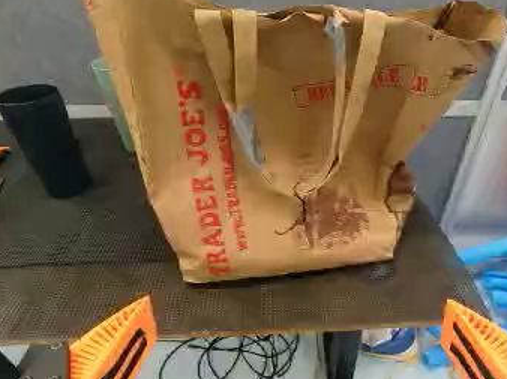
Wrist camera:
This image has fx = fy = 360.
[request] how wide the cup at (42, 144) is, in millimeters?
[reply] approximately 78 mm
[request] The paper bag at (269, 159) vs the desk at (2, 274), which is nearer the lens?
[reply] the paper bag
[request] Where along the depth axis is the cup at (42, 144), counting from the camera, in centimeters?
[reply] approximately 54.4 cm
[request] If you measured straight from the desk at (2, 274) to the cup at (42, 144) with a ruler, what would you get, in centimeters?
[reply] approximately 20.4 cm
